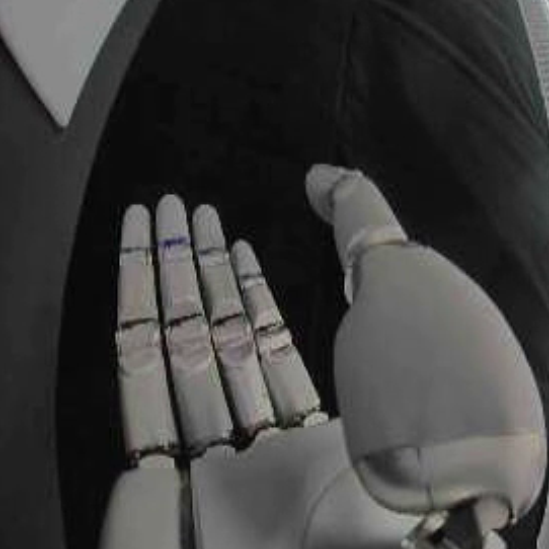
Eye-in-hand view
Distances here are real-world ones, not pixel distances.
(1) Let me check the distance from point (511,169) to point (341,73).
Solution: About 0.846 m
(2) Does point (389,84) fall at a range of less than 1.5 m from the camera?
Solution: Yep
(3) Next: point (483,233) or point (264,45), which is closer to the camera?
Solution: Point (264,45)
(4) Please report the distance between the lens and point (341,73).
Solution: About 0.700 m
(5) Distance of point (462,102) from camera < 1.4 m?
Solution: Yep
